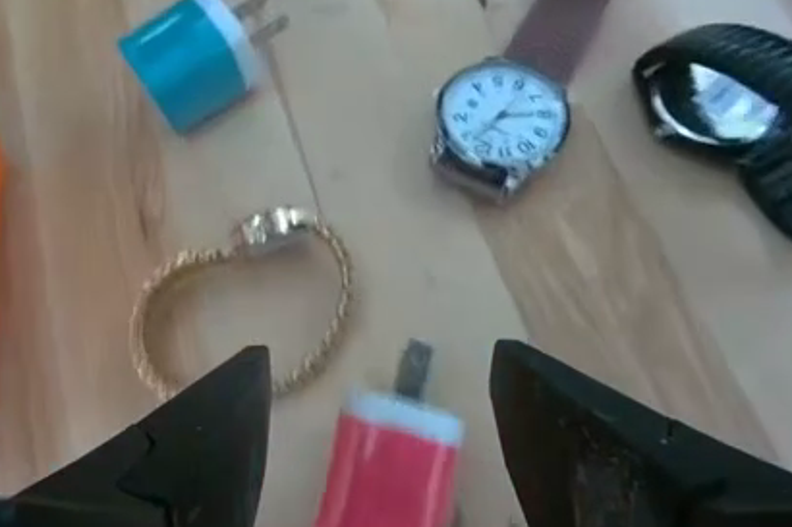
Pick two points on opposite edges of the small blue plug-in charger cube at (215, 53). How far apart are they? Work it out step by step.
True span ≈ 3.4 cm
Endpoints: (180, 0), (242, 95)
Apparent span = sqrt((242 - 180)^2 + (95 - 0)^2) = 113 px
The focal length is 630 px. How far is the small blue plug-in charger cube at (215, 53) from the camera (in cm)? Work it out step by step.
Distance from the camera = focal length * true span / apparent span = 630 * 3.4 / 113 = 19.0 cm
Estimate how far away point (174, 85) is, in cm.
18.7
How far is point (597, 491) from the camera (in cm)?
7.3
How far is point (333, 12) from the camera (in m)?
0.22
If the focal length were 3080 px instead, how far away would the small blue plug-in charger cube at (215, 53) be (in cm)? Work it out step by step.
Distance from the camera = focal length * true span / apparent span = 3080 * 3.4 / 113 = 92.7 cm
